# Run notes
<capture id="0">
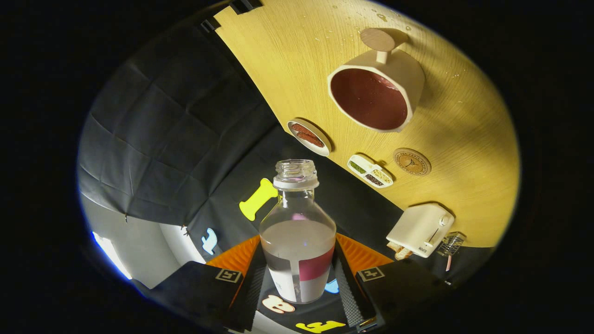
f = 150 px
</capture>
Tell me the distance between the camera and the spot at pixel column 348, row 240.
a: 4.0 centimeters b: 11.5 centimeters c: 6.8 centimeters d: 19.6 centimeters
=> b
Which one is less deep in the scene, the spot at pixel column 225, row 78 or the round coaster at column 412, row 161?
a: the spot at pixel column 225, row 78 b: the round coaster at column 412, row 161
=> b
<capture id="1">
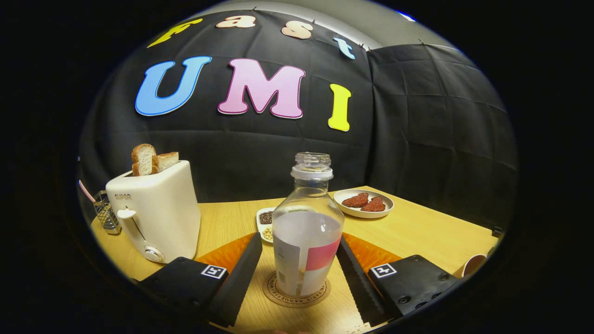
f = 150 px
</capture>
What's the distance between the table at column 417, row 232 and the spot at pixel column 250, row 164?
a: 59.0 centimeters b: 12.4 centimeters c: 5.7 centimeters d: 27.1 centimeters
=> a
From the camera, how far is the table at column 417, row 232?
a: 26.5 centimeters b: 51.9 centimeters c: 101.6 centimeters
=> a
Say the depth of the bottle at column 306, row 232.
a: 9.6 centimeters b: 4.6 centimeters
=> a
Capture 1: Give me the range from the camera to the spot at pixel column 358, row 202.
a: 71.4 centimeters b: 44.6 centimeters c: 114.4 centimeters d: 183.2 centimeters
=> b
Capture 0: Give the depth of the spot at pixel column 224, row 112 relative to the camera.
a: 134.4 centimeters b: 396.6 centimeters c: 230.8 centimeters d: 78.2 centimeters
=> d
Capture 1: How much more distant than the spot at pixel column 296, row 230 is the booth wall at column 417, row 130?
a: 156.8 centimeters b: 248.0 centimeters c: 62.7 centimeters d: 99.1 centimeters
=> c
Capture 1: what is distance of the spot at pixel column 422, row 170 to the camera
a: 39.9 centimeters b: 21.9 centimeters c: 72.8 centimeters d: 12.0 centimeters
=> c
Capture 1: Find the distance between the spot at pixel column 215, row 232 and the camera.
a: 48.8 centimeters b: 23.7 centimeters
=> b
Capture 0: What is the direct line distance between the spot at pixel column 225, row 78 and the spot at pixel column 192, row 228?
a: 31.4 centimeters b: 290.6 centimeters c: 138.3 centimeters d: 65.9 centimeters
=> c
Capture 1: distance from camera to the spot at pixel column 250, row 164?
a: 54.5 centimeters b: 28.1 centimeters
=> a
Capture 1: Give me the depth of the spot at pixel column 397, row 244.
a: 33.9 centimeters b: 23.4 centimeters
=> b
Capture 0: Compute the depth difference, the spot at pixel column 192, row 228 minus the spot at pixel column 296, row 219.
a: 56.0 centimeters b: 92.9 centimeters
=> b
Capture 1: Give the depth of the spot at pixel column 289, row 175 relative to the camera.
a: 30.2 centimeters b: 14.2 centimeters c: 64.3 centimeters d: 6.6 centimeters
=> c
